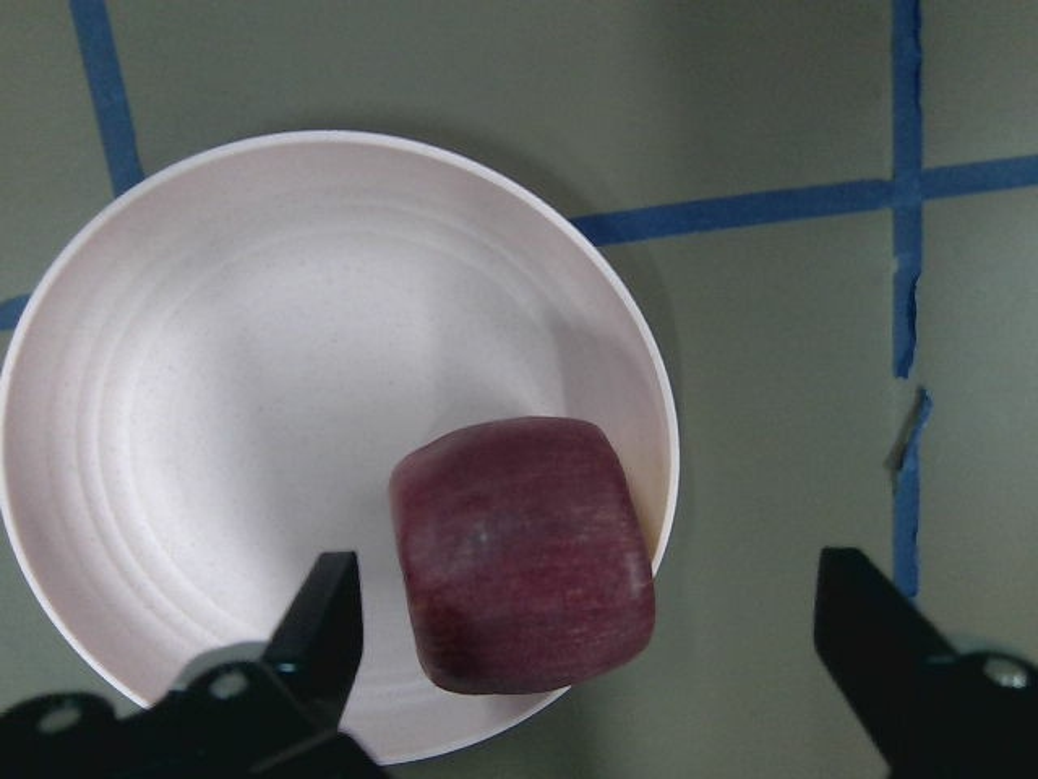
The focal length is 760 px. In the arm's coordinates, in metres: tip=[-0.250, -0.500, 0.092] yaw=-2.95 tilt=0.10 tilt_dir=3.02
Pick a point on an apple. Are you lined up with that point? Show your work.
Apple: pixel (523, 550)
Where the gripper would land: (572, 524)
Offset right in the image ≈ -0.012 m
Offset up in the image ≈ -0.005 m
Image right, in the arm's axes = (cos(yaw), sin(yaw)) = (cos(-2.95), sin(-2.95)) = (-0.982, -0.190)
Image up, in the arm's axes = (-sin(yaw), cos(yaw)) = (0.190, -0.982)
Move = offset right × image right + offset up × image up = -0.012 × (-0.982, -0.190) + (-0.005) × (0.190, -0.982) = (0.011, 0.007) m
Goal = tip + move = (-0.250, -0.500) + (0.011, 0.007) = (-0.239, -0.493) m
Length of the move = √(0.011² + 0.007²) = 0.013 m
Lined up (within 0.02 m)? 0.013 < 0.02, so yes
